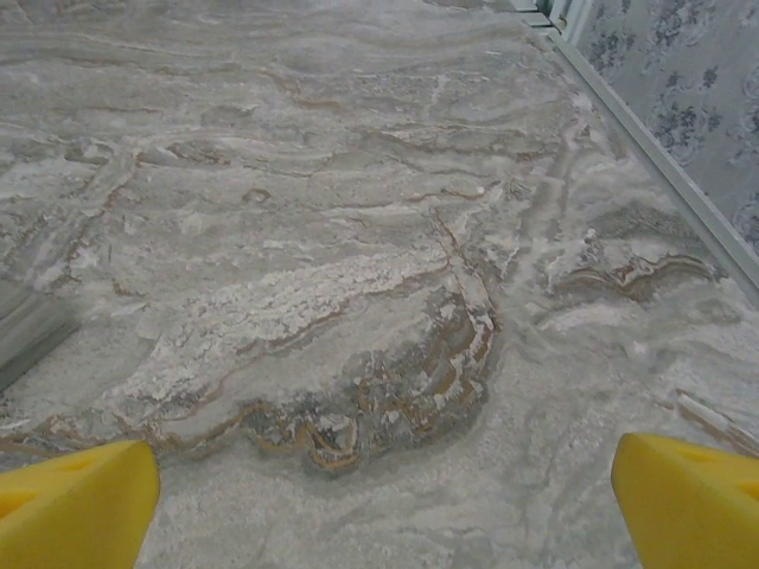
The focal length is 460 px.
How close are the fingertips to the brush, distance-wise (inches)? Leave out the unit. 7.2
